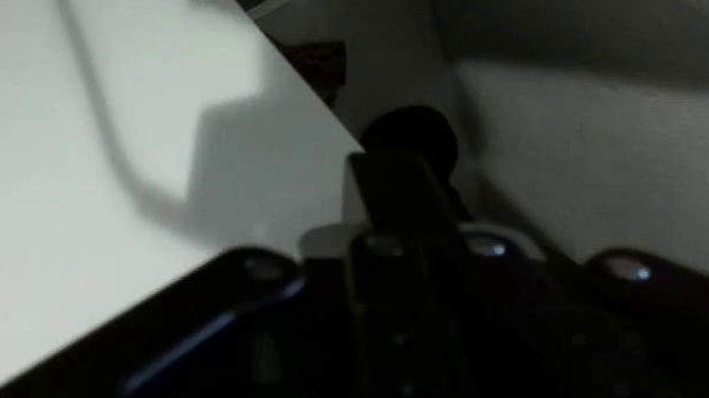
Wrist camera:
From the camera's viewpoint, the farther of the spot at (689, 145) and the spot at (519, 157) is the spot at (519, 157).
From the camera's viewpoint, the farther of the spot at (324, 60) and the spot at (495, 235) is the spot at (324, 60).
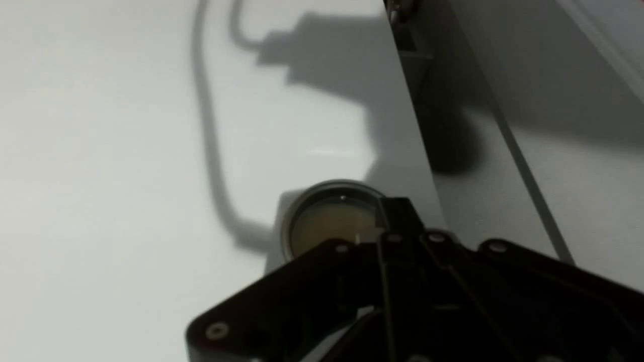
From the camera's viewpoint, the farther of the spot at (474, 235) and the spot at (271, 311) is the spot at (474, 235).
From the camera's viewpoint, the farther of the spot at (491, 225) and the spot at (457, 42) is the spot at (457, 42).
